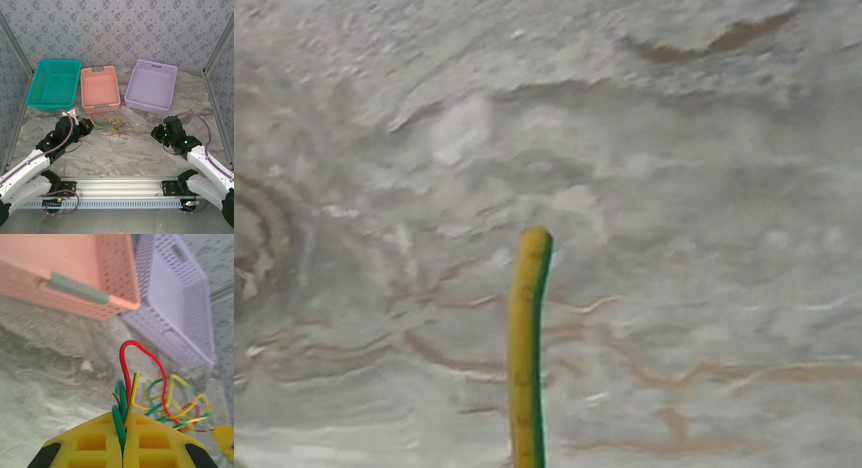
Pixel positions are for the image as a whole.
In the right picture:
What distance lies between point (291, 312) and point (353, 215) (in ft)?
0.15

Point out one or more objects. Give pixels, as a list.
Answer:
- yellow-green cable [529, 381]

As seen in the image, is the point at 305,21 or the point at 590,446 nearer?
the point at 590,446

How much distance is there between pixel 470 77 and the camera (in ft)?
0.72

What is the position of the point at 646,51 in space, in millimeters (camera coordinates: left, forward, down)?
(-22, 190, -42)

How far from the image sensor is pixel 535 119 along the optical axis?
209 mm

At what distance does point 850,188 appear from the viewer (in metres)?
0.16

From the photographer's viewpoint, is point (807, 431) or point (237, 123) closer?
point (807, 431)

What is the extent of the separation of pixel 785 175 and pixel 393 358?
126mm

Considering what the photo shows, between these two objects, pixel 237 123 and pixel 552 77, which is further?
pixel 237 123

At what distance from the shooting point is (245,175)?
0.28 meters

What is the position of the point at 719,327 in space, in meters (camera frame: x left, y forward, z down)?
(-0.037, 0.180, 0.021)

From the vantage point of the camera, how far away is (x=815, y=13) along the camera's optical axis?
16.8 cm

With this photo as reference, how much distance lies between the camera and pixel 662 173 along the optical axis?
0.19 meters

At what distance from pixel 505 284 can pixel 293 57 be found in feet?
0.37

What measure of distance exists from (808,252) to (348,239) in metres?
0.14

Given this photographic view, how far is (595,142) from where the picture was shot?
19.8 centimetres

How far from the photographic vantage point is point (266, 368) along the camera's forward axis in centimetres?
27.5
